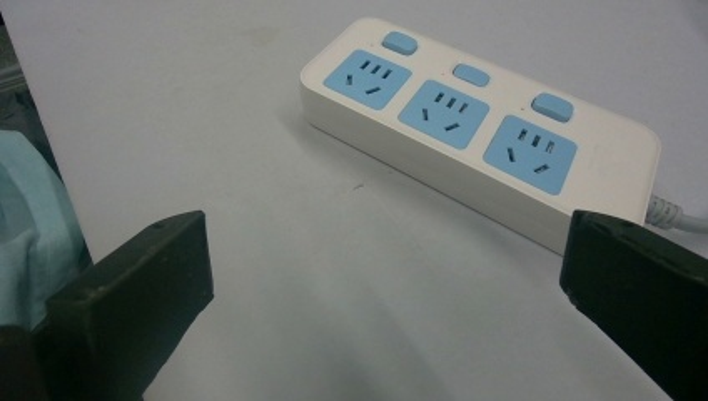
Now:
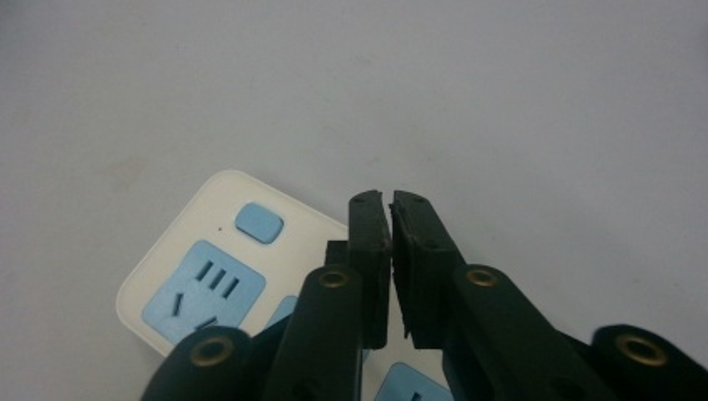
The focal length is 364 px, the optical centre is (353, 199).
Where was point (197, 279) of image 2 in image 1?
[361, 68]
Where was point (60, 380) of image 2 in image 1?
[232, 149]
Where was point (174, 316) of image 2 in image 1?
[348, 85]
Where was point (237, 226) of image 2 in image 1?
[384, 44]
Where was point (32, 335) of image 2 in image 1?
[203, 123]
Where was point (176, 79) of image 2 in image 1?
out of view
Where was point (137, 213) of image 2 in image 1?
[276, 59]
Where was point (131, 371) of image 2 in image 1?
[288, 147]
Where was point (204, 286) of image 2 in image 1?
[367, 72]
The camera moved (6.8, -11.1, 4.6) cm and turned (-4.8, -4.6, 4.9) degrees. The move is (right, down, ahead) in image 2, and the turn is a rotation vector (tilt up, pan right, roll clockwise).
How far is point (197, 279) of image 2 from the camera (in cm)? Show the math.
In image 1: (361, 68)
Lens distortion: small
Without the rotation = (361, 68) rotated by (4.8, 4.6, -4.9) degrees = (378, 30)
Disparity in y = 30 - 279 = -249 px
Pixels from centre = 30 - 199 = -169 px
Depth = (focal length · move down - pixels from centre · move ahead) / disparity = (364 · (-11.1) - (-169) · 4.6) / (-249) = (-4040.4 - (-777.4)) / (-249) = -3263 / (-249) = 13.1 cm
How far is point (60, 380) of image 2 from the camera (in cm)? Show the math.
In image 1: (232, 149)
Lens distortion: small
Without the rotation = (232, 149) rotated by (4.8, 4.6, -4.9) degrees = (257, 128)
Disparity in y = 128 - 380 = -252 px
Pixels from centre = 128 - 199 = -71 px
Depth = (focal length · move down - pixels from centre · move ahead) / disparity = (364 · (-11.1) - (-71) · 4.6) / (-252) = (-4040.4 - (-326.6)) / (-252) = -3713.8 / (-252) = 14.7 cm
